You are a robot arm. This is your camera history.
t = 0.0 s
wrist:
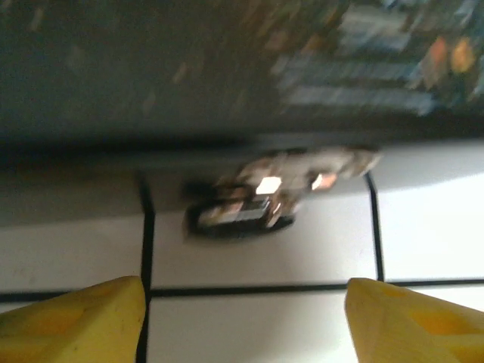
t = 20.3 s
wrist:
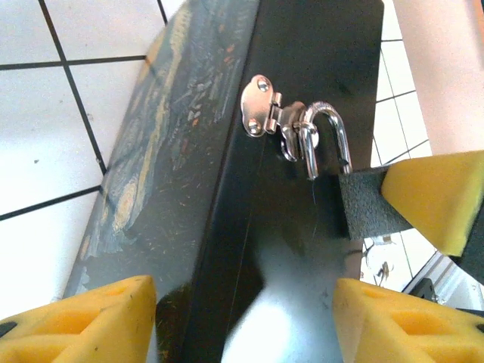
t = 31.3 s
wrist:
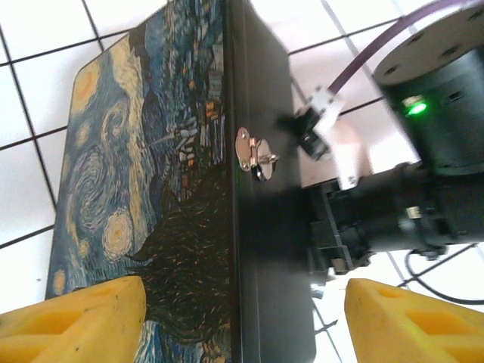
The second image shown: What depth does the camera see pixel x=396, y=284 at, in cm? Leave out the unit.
47
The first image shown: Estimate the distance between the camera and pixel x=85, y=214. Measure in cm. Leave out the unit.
9
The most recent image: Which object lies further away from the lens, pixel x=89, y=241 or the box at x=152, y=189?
pixel x=89, y=241
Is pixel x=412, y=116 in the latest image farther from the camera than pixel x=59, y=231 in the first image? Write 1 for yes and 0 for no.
1
